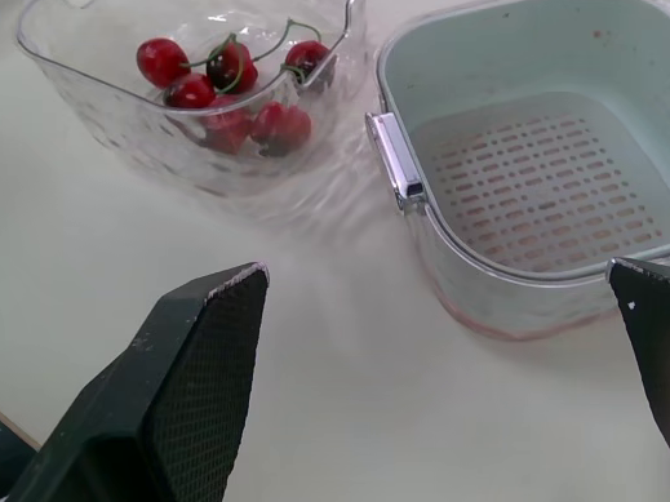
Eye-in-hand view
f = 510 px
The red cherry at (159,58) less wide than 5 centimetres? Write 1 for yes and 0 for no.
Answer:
1
